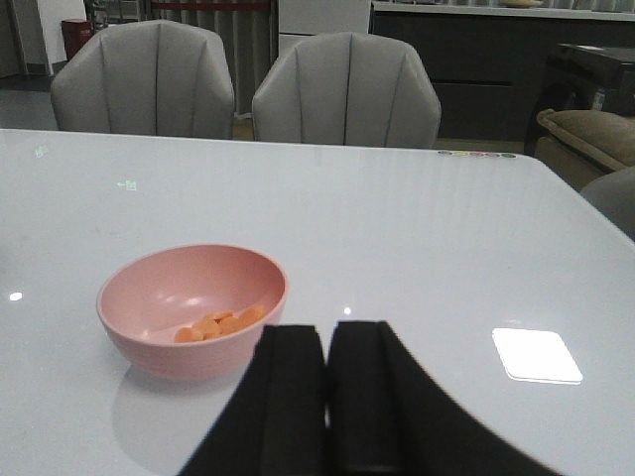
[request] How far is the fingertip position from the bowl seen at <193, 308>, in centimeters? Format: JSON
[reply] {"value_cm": 28.5}
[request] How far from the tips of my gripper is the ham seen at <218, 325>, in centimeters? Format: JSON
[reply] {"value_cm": 27.4}
